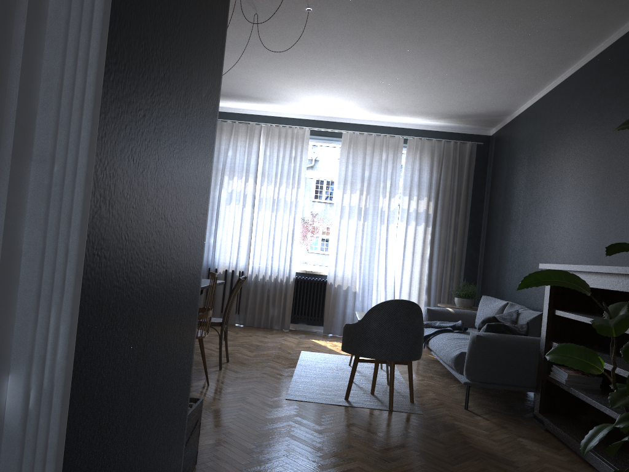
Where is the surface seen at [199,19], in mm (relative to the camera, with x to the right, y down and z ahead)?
(-357, -697, 1686)

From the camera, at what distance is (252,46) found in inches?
206

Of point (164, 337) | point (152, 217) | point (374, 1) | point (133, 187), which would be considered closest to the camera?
point (133, 187)

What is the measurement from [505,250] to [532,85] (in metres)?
1.91

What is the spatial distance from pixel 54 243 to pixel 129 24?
560 millimetres

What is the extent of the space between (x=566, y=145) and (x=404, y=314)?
2393mm

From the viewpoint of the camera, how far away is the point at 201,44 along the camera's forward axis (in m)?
1.73

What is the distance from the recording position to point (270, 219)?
7.46 metres

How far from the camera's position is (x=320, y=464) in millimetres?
2798

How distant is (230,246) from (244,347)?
2016mm

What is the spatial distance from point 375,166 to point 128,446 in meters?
6.35

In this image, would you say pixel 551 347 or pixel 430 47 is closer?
pixel 551 347

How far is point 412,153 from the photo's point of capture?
7414 millimetres

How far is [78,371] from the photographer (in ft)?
3.58

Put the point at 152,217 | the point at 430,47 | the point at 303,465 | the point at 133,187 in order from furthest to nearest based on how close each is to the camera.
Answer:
1. the point at 430,47
2. the point at 303,465
3. the point at 152,217
4. the point at 133,187

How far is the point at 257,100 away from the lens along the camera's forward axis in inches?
281

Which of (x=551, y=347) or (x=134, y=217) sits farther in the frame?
(x=551, y=347)

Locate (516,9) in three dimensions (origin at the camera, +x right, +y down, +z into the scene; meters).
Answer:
(1.48, -1.72, 3.99)

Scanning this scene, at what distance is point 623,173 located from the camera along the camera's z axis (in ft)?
12.8

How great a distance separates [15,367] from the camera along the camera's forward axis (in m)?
0.85

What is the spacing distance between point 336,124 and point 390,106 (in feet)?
3.49

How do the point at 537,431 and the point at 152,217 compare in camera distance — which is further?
the point at 537,431

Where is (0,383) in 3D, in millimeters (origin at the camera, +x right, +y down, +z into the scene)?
(-481, 213, 833)
